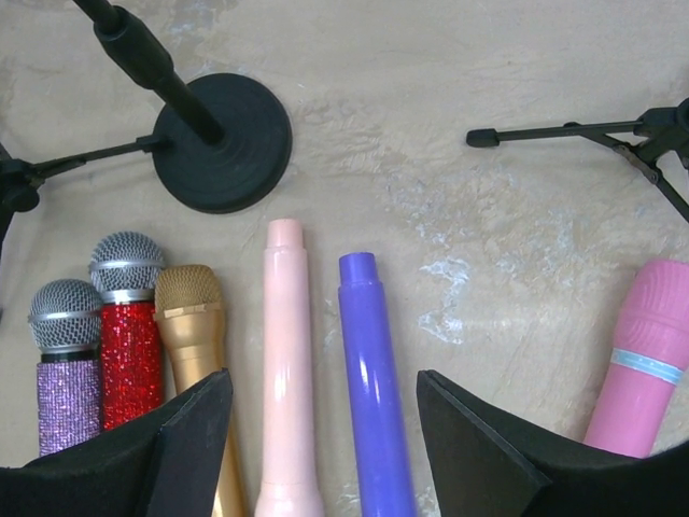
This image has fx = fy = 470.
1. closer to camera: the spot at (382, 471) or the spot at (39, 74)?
The spot at (382, 471)
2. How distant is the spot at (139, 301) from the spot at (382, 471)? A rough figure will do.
Roughly 197mm
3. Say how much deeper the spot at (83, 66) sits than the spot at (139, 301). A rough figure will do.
Roughly 72mm
